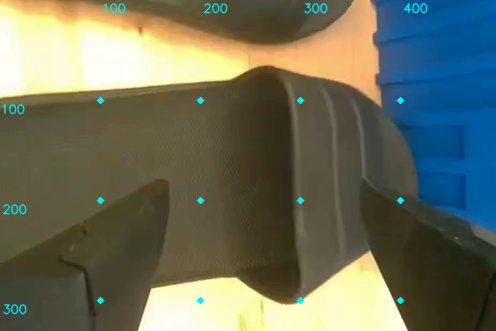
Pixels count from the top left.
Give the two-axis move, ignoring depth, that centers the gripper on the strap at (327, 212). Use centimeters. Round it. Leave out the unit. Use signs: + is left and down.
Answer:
(-3, 3)
